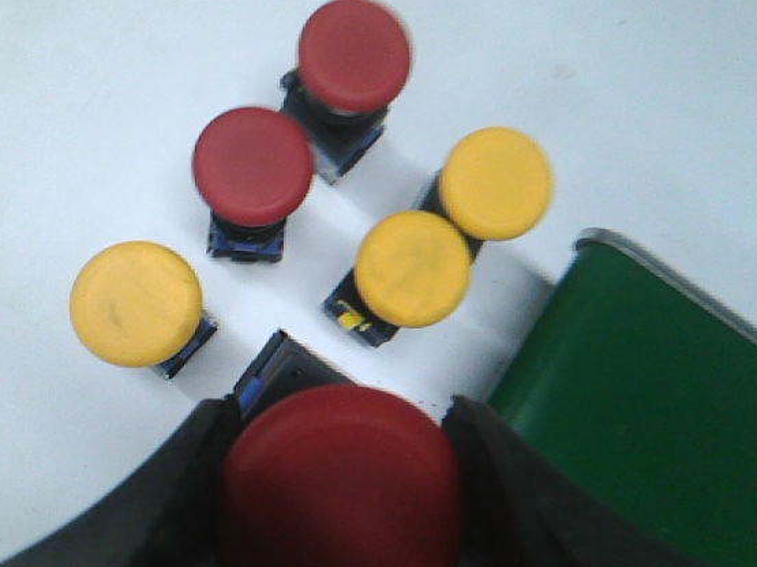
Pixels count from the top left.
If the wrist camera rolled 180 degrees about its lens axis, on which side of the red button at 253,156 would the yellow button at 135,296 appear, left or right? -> right
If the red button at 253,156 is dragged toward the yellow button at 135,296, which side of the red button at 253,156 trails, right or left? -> right
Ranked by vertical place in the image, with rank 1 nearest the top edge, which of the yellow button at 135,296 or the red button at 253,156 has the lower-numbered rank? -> the red button
